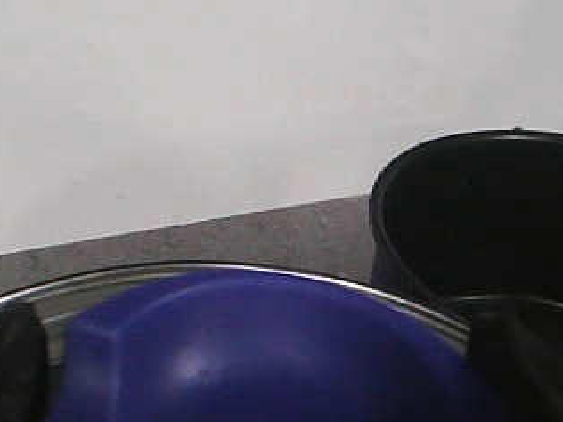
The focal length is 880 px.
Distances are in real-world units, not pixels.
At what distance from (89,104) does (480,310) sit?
0.232m

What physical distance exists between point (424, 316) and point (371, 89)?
34.5 cm

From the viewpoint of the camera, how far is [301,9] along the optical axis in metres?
0.511

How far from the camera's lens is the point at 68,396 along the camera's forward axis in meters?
0.094

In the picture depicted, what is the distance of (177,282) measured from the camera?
0.355 ft

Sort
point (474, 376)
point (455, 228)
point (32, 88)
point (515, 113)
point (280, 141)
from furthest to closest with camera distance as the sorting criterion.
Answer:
point (515, 113)
point (280, 141)
point (32, 88)
point (455, 228)
point (474, 376)

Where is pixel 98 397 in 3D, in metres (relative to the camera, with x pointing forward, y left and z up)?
(0.094, 0.019, -0.019)

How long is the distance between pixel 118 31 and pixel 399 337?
0.389m

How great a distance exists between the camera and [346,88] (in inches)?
21.90

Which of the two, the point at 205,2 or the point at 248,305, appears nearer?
the point at 248,305

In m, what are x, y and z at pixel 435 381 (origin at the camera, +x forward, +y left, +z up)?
(0.100, -0.017, -0.019)

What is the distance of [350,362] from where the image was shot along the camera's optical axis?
4.17 inches

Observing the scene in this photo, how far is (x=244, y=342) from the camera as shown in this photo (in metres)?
0.106

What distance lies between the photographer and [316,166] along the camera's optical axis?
580mm

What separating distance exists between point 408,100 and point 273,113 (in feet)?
0.335

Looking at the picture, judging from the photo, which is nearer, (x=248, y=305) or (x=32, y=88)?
(x=248, y=305)

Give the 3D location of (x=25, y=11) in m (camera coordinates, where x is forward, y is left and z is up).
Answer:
(0.436, 0.130, 0.101)

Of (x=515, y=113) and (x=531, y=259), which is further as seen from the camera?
(x=515, y=113)

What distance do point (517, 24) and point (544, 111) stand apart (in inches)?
3.32

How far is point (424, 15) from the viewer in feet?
1.819

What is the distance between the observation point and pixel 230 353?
0.104 m

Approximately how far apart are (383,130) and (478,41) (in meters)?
0.087

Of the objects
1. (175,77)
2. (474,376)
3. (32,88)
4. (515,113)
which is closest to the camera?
(474,376)
